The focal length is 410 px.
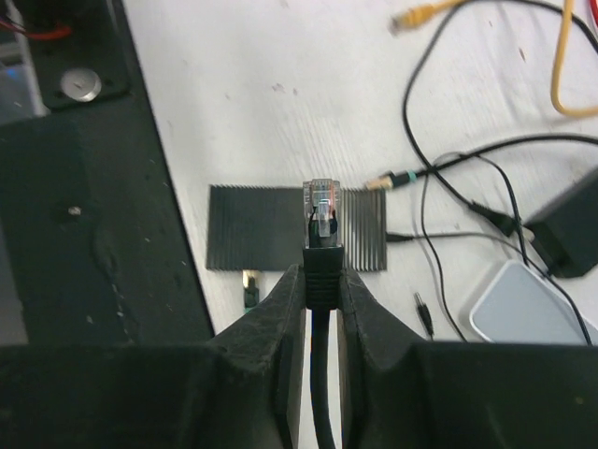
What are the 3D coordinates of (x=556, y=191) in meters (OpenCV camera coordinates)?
(0.236, -0.030, 0.353)

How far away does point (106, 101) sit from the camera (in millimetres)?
354

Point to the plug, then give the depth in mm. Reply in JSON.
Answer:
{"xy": [321, 210], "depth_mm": 126}

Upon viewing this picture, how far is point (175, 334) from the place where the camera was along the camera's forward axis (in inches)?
12.91

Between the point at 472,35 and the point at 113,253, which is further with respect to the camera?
the point at 472,35

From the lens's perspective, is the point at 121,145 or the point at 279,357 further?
the point at 121,145

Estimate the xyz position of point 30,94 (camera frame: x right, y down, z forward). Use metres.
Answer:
(-0.225, -0.109, 0.355)

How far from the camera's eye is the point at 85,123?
13.81 inches

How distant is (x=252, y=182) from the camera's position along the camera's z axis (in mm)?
348

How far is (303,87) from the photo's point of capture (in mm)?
362

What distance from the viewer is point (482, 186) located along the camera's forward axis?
0.352m

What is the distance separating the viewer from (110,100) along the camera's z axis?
0.354 metres

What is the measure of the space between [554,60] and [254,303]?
1.133ft

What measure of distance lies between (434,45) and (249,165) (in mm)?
208

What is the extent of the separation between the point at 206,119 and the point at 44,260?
0.561 ft

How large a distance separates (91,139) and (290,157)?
16.6cm

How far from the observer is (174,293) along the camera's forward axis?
0.333 metres
